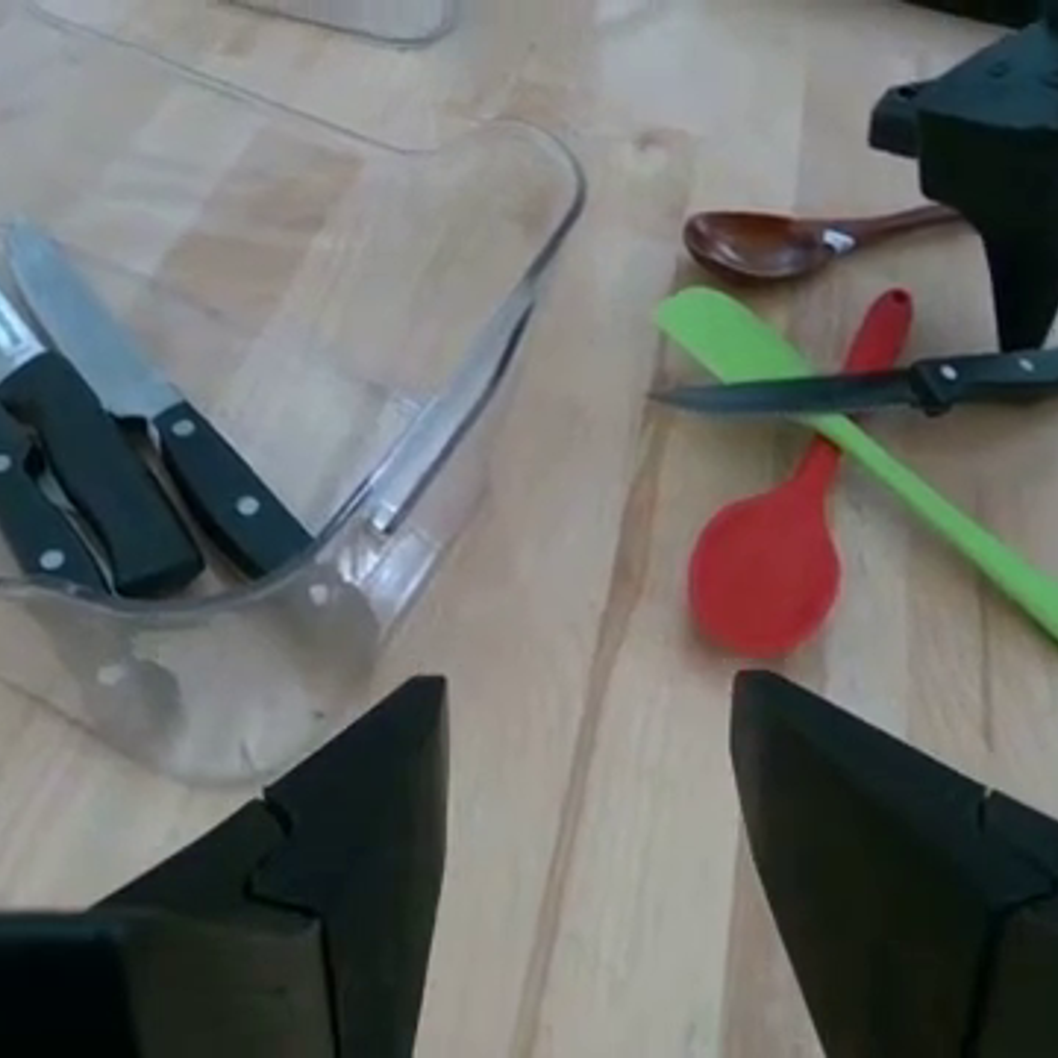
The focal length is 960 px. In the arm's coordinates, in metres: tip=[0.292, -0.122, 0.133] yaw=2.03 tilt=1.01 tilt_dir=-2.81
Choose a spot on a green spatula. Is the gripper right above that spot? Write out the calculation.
Green spatula: pixel (706, 321)
Going straight down, the gripper lands at: (438, 969)
Error right in the picture ≈ 0.081 m
Error up in the picture ≈ 0.202 m
Picture right, in the arm's axes = (cos(yaw), sin(yaw)) = (cos(2.03), sin(2.03)) = (-0.443, 0.896)
Picture up, in the arm's axes = (-sin(yaw), cos(yaw)) = (-0.896, -0.443)
Move = error right · picture right + error up · picture up = 0.081 · (-0.443, 0.896) + 0.202 · (-0.896, -0.443) = (-0.217, -0.017) m
New position = tip + move = (0.292, -0.122) + (-0.217, -0.017) = (0.075, -0.139) m
Distance to move = √((-0.217)² + (-0.017)²) = 0.218 m
Lined up (within 0.02 m)? 0.218 ≥ 0.02, so no
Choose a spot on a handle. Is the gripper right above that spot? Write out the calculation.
Handle: pixel (236, 509)
Going straight down, the gripper lands at: (438, 969)
Error right in the picture ≈ -0.060 m
Error up in the picture ≈ 0.112 m
Picture right, in the arm's axes = (cos(yaw), sin(yaw)) = (cos(2.03), sin(2.03)) = (-0.443, 0.896)
Picture up, in the arm's axes = (-sin(yaw), cos(yaw)) = (-0.896, -0.443)
Move = error right · picture right + error up · picture up = -0.060 · (-0.443, 0.896) + 0.112 · (-0.896, -0.443) = (-0.074, -0.103) m
New position = tip + move = (0.292, -0.122) + (-0.074, -0.103) = (0.218, -0.225) m
Distance to move = √((-0.074)² + (-0.103)²) = 0.127 m
Lined up (within 0.02 m)? 0.127 ≥ 0.02, so no
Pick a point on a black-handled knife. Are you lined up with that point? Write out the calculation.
Black-handled knife: pixel (941, 383)
Going straight down, the gripper lands at: (438, 969)
Error right in the picture ≈ 0.162 m
Error up in the picture ≈ 0.185 m
Picture right, in the arm's axes = (cos(yaw), sin(yaw)) = (cos(2.03), sin(2.03)) = (-0.443, 0.896)
Picture up, in the arm's axes = (-sin(yaw), cos(yaw)) = (-0.896, -0.443)
Move = error right · picture right + error up · picture up = 0.162 · (-0.443, 0.896) + 0.185 · (-0.896, -0.443) = (-0.238, 0.063) m
New position = tip + move = (0.292, -0.122) + (-0.238, 0.063) = (0.054, -0.059) m
Distance to move = √((-0.238)² + 0.063²) = 0.246 m
Lined up (within 0.02 m)? 0.246 ≥ 0.02, so no
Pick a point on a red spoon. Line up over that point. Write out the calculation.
Red spoon: pixel (765, 562)
Going straight down, the gripper lands at: (438, 969)
Error right in the picture ≈ 0.088 m
Error up in the picture ≈ 0.108 m
Picture right, in the arm's axes = (cos(yaw), sin(yaw)) = (cos(2.03), sin(2.03)) = (-0.443, 0.896)
Picture up, in the arm's axes = (-sin(yaw), cos(yaw)) = (-0.896, -0.443)
Move = error right · picture right + error up · picture up = 0.088 · (-0.443, 0.896) + 0.108 · (-0.896, -0.443) = (-0.136, 0.031) m
New position = tip + move = (0.292, -0.122) + (-0.136, 0.031) = (0.156, -0.091) m
Distance to move = √((-0.136)² + 0.031²) = 0.139 m
Lined up to begin with (within 0.02 m)? 0.139 ≥ 0.02, so no
